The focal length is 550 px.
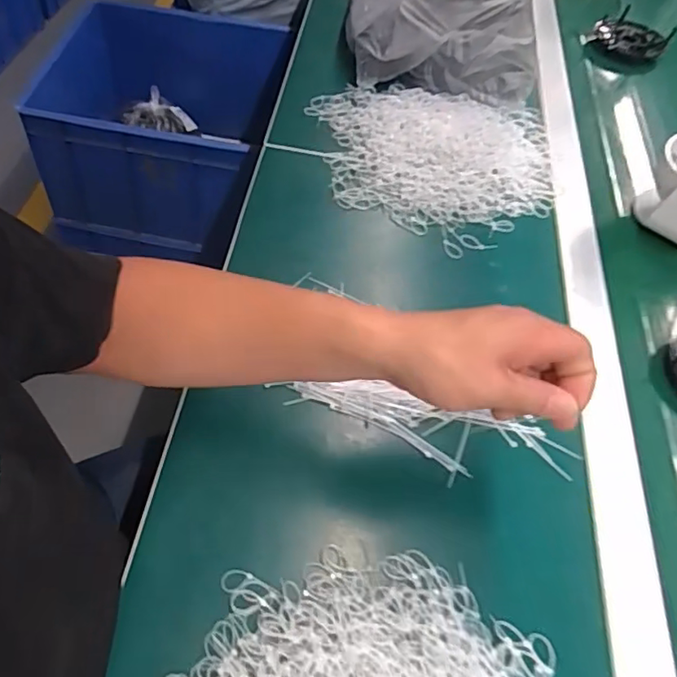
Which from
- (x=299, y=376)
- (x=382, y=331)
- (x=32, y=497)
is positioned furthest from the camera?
(x=299, y=376)

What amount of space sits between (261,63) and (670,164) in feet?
2.820

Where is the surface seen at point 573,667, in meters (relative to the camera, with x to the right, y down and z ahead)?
(0.166, 0.243, 0.457)

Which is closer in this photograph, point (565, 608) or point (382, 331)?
point (382, 331)

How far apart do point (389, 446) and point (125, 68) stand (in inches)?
45.83

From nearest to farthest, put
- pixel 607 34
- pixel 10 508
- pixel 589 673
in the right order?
1. pixel 10 508
2. pixel 589 673
3. pixel 607 34

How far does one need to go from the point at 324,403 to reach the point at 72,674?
276 mm

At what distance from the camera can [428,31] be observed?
751 millimetres

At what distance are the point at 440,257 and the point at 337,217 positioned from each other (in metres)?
0.119

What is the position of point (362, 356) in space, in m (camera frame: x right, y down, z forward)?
(0.012, 0.011, 0.361)

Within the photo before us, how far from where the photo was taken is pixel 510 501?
0.507 m

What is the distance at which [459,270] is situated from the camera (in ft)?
2.023

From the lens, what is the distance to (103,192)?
1021 mm

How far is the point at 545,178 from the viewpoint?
70.6 cm

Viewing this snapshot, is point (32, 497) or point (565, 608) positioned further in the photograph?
point (565, 608)

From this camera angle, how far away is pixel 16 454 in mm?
267

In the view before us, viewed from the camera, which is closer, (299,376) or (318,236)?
(299,376)

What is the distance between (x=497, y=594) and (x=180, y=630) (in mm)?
264

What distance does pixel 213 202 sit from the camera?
1023mm

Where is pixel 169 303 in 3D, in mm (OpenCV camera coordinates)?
(-121, -25, 371)

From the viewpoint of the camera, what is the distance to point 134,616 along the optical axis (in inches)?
14.76

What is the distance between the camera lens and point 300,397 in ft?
1.614

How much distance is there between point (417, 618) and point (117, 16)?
49.45 inches
